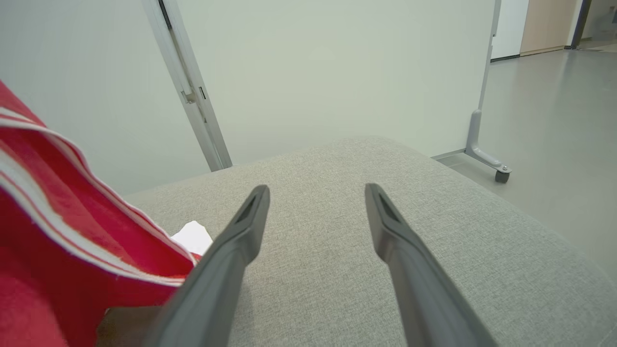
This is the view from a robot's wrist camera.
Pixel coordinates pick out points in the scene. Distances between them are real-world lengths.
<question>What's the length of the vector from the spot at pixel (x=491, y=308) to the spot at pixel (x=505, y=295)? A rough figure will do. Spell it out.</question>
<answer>twenty millimetres</answer>
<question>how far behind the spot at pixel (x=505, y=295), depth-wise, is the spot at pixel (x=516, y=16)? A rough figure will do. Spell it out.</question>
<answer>two thousand four hundred seventy-five millimetres</answer>
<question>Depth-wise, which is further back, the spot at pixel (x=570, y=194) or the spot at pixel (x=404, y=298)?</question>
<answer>the spot at pixel (x=570, y=194)</answer>
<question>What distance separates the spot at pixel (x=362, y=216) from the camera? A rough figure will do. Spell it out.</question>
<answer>three hundred two millimetres</answer>
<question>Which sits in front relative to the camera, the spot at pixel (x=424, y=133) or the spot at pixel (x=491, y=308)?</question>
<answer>the spot at pixel (x=491, y=308)</answer>
